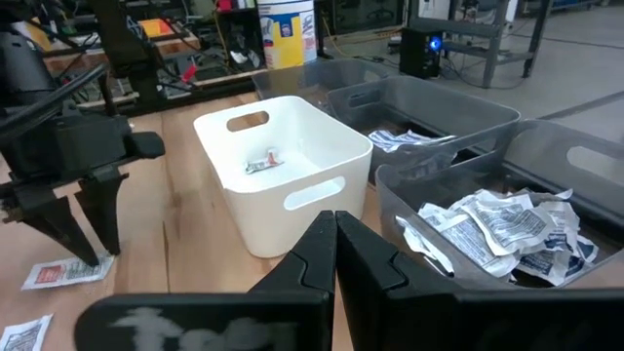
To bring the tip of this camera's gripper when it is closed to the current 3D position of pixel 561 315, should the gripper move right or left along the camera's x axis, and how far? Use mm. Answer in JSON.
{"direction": "right", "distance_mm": 18}

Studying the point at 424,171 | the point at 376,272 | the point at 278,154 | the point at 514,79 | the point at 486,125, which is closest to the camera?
the point at 376,272

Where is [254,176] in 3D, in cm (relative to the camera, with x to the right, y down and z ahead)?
(-7.0, 0.5, 40.2)

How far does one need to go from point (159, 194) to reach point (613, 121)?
11.183ft

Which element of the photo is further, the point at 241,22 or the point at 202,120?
the point at 241,22

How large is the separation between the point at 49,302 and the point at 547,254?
0.39 meters

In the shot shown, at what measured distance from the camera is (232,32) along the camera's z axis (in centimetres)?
379.3

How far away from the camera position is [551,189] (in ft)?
0.99

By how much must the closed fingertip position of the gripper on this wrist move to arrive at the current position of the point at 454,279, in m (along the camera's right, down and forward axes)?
(0.075, 0.044, 0.076)

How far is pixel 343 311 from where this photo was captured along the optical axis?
0.23 metres

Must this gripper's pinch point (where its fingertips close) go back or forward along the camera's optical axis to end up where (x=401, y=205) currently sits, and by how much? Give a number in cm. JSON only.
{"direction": "forward", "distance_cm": 10.4}

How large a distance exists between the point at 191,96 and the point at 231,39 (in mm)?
3397

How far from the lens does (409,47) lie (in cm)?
354.7

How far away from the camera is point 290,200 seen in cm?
26.6

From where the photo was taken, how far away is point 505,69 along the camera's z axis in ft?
12.20

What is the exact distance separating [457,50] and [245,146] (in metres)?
3.81

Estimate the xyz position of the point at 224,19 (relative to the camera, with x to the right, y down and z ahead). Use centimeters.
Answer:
(-103.5, -184.9, 380.3)

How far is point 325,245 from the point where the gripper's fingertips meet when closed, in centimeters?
3.2

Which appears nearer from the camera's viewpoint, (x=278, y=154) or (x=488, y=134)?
(x=488, y=134)

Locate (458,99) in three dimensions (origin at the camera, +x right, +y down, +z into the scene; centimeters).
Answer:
(17.8, -8.8, 37.9)

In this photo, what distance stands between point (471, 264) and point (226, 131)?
0.32 metres

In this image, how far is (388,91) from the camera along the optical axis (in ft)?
1.53

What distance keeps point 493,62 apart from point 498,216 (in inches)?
145.11

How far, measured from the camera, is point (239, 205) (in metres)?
0.25

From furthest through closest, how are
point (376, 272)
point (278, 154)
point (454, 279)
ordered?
point (278, 154), point (454, 279), point (376, 272)

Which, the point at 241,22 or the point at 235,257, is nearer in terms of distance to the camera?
the point at 235,257

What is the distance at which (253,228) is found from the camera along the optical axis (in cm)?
26.1
